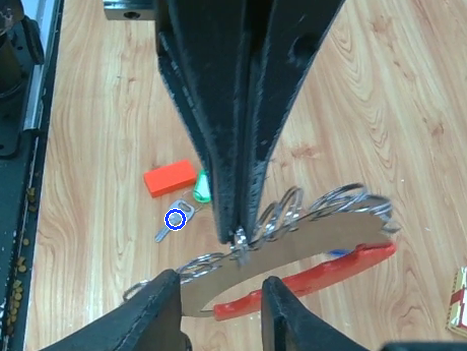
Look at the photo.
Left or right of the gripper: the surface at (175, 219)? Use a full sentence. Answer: The surface at (175, 219) lies to the gripper's left.
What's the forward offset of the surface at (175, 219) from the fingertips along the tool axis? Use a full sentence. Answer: The fingertips would come level with the surface at (175, 219) after a forward move of 0.211 m.
